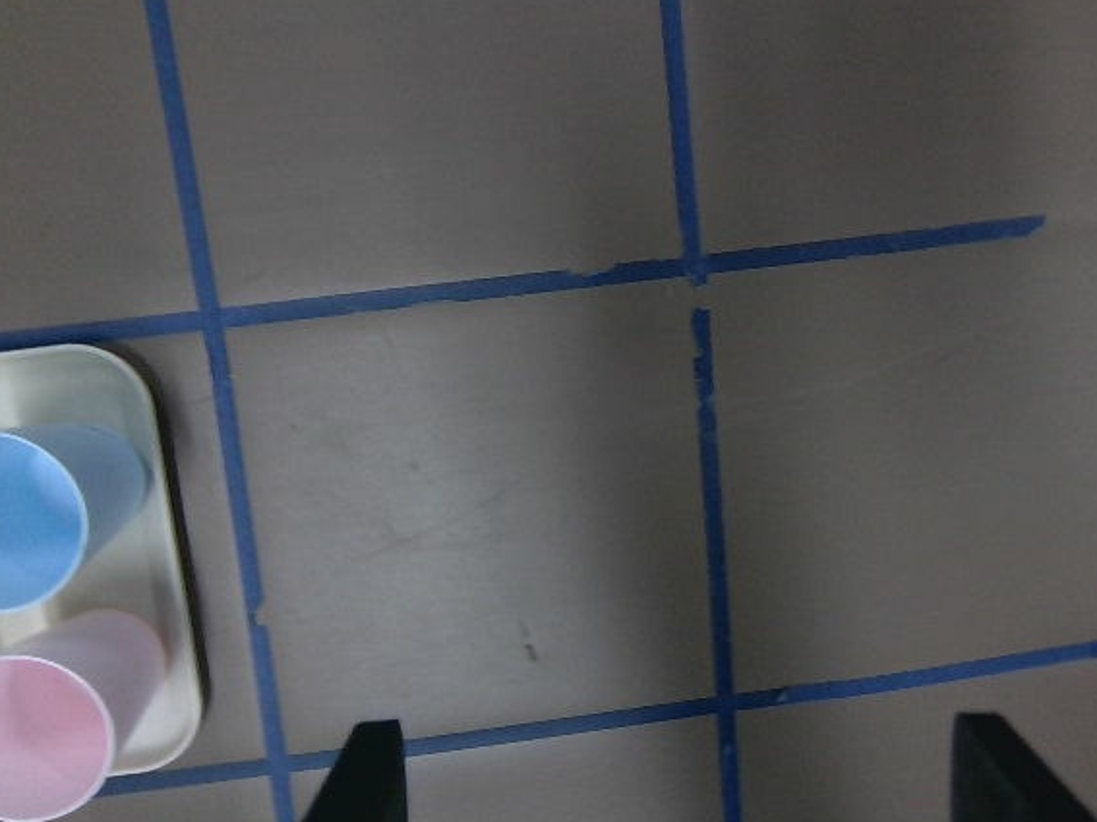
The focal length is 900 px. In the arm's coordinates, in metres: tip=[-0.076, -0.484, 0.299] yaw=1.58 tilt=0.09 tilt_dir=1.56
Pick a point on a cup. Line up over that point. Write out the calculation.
Cup: pixel (66, 695)
Spot straight below the gripper: (577, 456)
Error right in the image ≈ -0.241 m
Error up in the image ≈ -0.095 m
Image right, in the arm's axes = (cos(yaw), sin(yaw)) = (cos(1.58), sin(1.58)) = (-0.009, 1.000)
Image up, in the arm's axes = (-sin(yaw), cos(yaw)) = (-1.000, -0.009)
Move = error right · image right + error up · image up = -0.241 · (-0.009, 1.000) + (-0.095) · (-1.000, -0.009) = (0.097, -0.240) m
Goal = tip + move = (-0.076, -0.484) + (0.097, -0.240) = (0.021, -0.724) m
Length of the move = √(0.097² + (-0.240)²) = 0.259 m
Lined up to begin with (within 0.02 m)? 0.259 ≥ 0.02, so no
